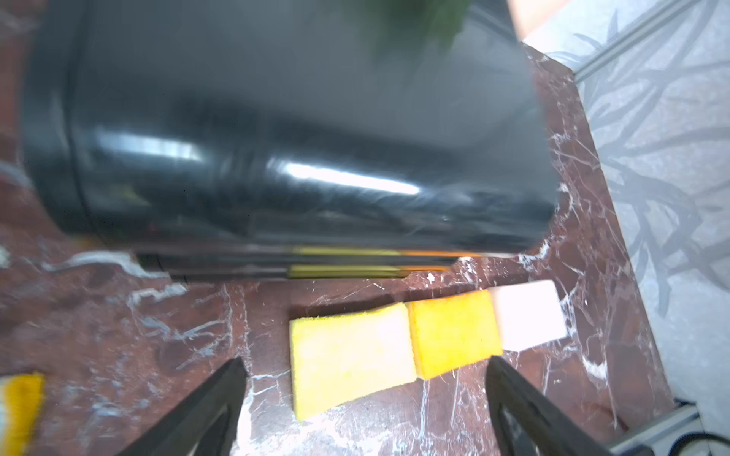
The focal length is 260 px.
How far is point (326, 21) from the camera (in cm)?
9.0
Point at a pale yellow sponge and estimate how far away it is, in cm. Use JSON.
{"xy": [351, 350], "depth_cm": 22.9}
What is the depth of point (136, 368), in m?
0.183
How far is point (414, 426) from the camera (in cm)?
25.5
